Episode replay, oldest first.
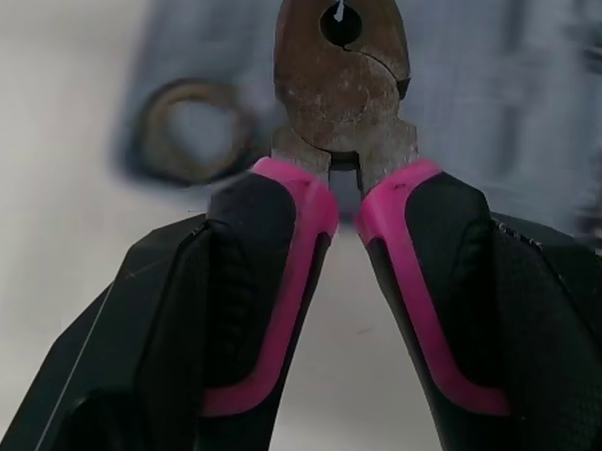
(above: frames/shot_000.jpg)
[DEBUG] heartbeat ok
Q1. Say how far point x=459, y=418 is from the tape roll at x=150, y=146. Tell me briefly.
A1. About 152 mm.

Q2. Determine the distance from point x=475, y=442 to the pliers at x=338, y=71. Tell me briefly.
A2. My estimate is 72 mm.

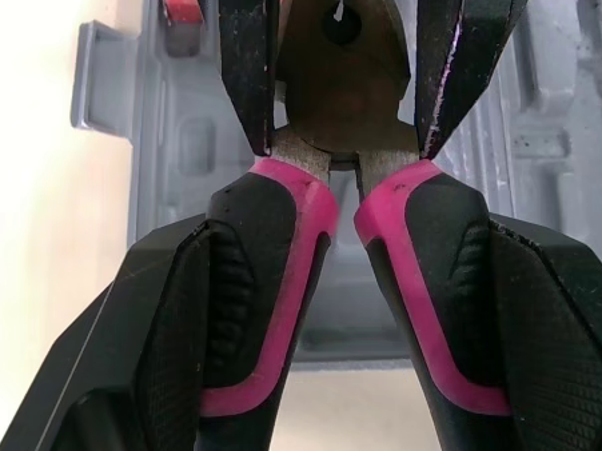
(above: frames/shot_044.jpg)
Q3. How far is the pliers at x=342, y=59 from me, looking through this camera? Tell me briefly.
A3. It's about 102 mm away.

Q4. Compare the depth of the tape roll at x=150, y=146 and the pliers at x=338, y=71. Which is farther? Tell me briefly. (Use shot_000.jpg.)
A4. The tape roll, by depth.

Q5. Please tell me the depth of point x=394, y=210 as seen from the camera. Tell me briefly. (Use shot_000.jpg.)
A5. The camera is 92 mm from point x=394, y=210.

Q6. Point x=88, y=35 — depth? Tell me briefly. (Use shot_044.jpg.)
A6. Its depth is about 174 mm.

